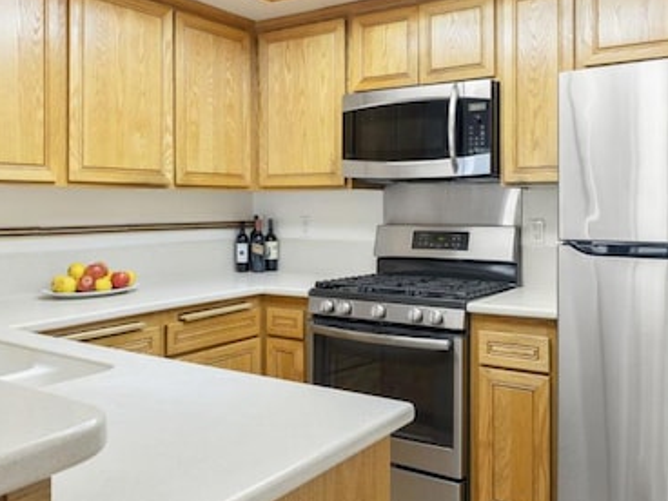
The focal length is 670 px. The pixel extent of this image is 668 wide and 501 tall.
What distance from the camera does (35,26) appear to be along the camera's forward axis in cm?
248

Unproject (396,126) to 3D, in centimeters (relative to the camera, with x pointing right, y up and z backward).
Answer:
(28, 55, -289)

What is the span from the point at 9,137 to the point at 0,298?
2.26ft

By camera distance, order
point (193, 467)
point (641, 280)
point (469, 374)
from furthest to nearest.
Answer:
point (469, 374)
point (641, 280)
point (193, 467)

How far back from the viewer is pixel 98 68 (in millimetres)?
2706

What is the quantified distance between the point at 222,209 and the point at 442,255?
1.31 meters

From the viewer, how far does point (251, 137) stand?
340 cm

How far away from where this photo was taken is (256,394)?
119 centimetres

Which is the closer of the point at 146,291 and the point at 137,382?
the point at 137,382

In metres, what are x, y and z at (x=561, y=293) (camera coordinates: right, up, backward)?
(0.70, -0.13, -2.03)

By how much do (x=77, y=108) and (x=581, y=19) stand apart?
2002 millimetres

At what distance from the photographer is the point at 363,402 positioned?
1158 millimetres

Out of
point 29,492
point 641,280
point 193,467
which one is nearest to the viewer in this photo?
point 29,492

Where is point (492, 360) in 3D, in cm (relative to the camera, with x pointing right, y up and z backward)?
(59, -40, -248)

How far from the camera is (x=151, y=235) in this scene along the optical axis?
3.34 m

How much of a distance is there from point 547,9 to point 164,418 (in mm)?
2218

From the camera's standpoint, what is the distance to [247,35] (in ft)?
11.0

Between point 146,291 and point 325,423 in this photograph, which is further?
point 146,291

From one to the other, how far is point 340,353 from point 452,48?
4.54 ft

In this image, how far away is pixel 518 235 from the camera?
294 centimetres

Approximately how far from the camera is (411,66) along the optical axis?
2.92 meters

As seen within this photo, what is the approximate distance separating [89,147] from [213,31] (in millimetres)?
900
